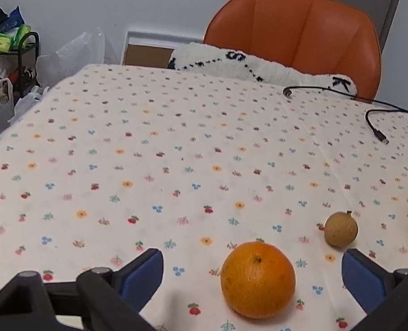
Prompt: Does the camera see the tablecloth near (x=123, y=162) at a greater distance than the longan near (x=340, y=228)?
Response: yes

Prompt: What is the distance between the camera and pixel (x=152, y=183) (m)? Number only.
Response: 0.260

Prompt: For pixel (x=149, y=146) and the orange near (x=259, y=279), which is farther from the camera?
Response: pixel (x=149, y=146)

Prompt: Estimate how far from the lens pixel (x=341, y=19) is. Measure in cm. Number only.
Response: 78.2

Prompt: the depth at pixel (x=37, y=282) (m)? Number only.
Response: 0.089

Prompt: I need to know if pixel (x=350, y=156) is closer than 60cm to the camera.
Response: yes

